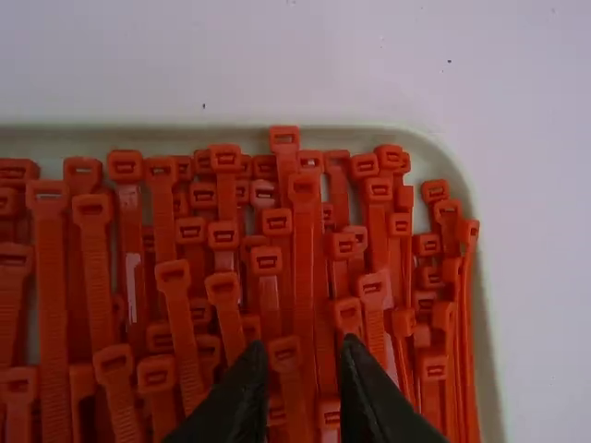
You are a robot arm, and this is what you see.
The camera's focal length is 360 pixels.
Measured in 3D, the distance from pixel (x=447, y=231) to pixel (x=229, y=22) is 0.111 m.
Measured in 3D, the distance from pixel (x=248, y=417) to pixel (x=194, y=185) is 0.066 m.
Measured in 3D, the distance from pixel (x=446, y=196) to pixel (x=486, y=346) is 0.056 m.
